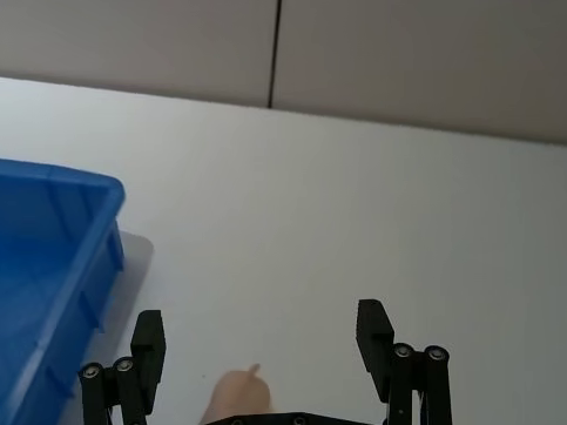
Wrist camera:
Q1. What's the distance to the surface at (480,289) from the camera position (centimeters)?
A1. 34.9

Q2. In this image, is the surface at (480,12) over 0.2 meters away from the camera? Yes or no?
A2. Yes.

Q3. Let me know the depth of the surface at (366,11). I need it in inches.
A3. 15.8

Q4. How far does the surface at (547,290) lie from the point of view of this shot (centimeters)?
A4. 35.3

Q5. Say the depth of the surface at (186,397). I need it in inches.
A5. 10.9

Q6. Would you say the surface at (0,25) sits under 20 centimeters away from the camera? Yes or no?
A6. No.

